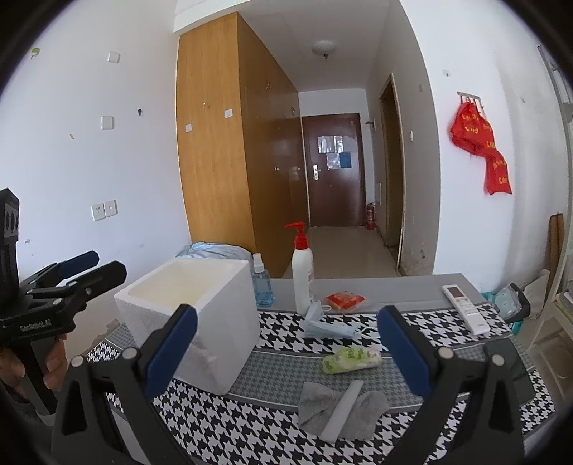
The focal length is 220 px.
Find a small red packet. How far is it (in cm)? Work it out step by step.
Pixel: (345, 300)
Endpoints: (324, 301), (364, 301)
Size in the image = 364 - 324 = 40 px
True size ≈ 8.9 cm
Distance = focal length * true size / size in the image = 220 * 8.9 / 40 = 49.0 cm
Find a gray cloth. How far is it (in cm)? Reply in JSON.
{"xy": [317, 402], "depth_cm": 23.8}
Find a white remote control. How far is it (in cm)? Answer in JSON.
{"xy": [468, 312], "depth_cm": 32.7}
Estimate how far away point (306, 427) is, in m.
0.209
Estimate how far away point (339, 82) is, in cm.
281.6
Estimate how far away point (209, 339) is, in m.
0.245
